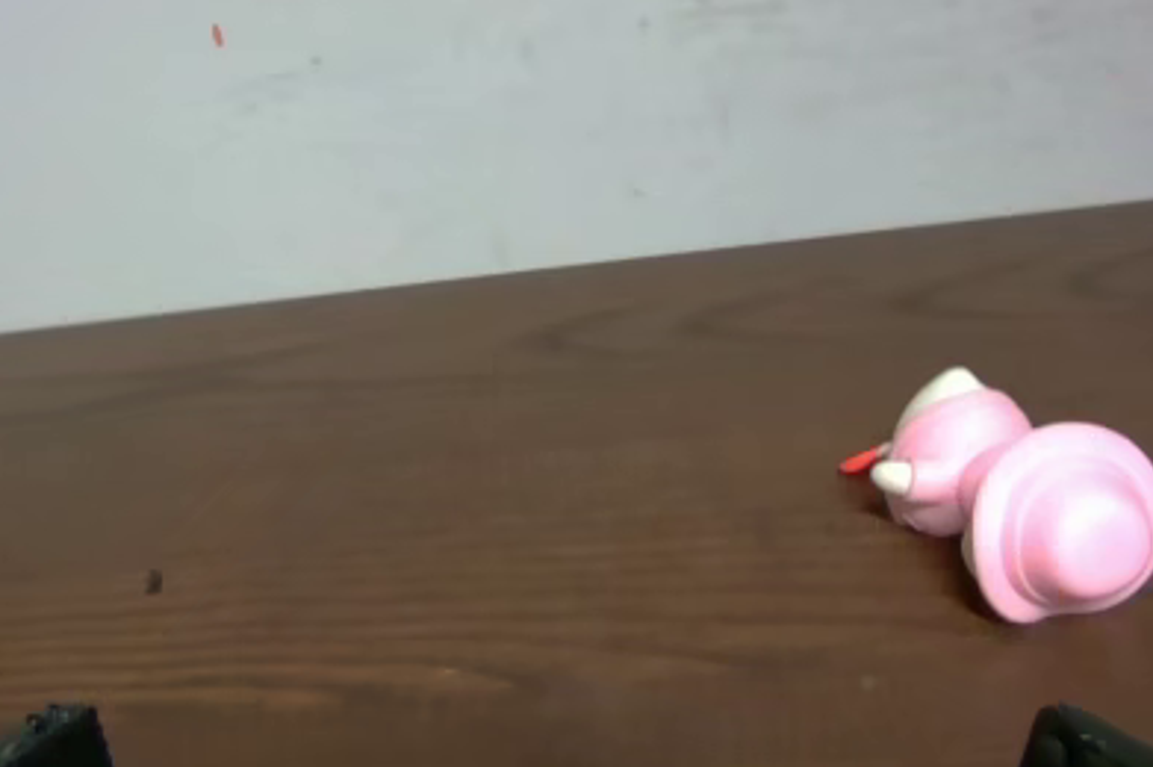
Which way should the camera turn, right or left, for the pink toy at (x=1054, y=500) to leave the frame before whatever is at the centre of the current view does? -> Left.
Would the pink toy be in the half of this photo touching the neighbouring image if the neighbour went on the left? -> No.
